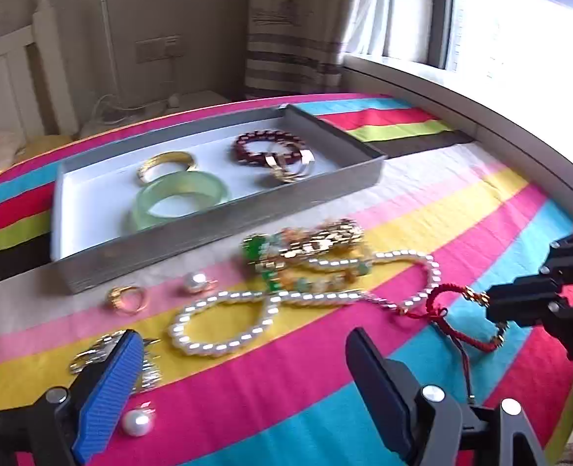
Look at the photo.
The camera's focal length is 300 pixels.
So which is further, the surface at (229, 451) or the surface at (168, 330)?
The surface at (168, 330).
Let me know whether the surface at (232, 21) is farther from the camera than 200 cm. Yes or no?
No.
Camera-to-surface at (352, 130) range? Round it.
40 cm.
